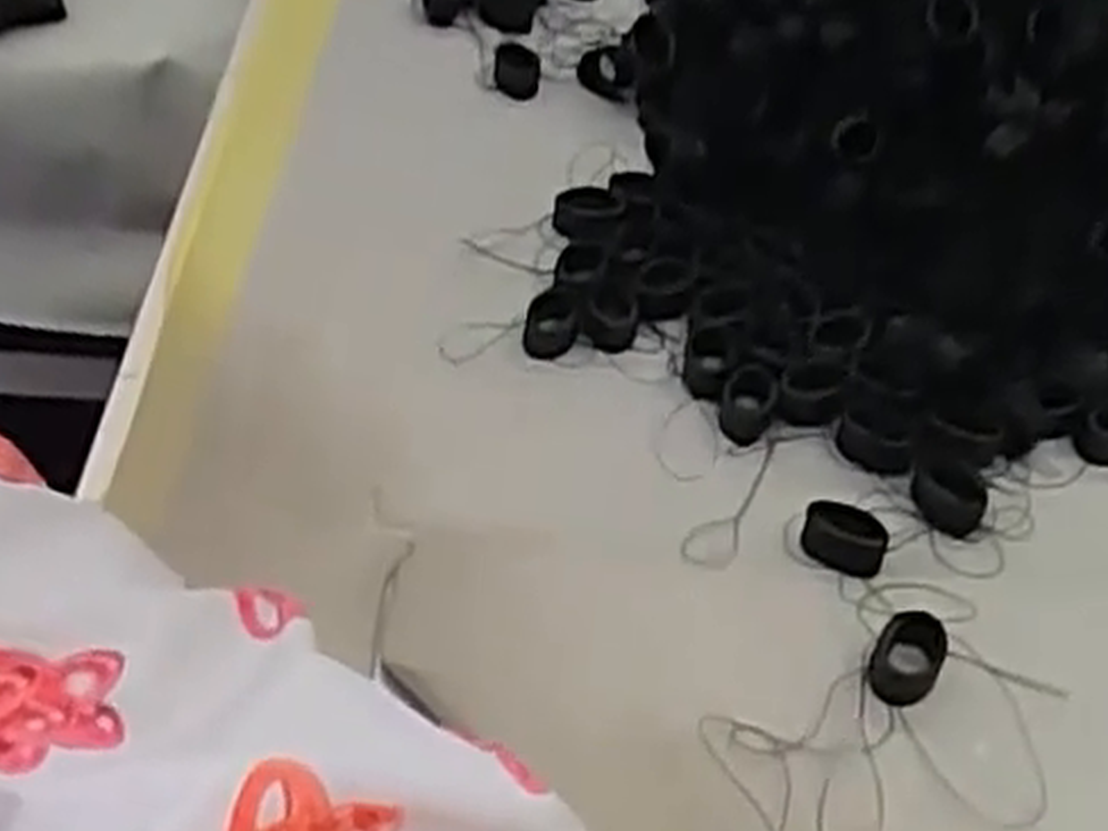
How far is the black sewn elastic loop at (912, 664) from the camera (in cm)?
32.0
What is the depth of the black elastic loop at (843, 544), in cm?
34.3
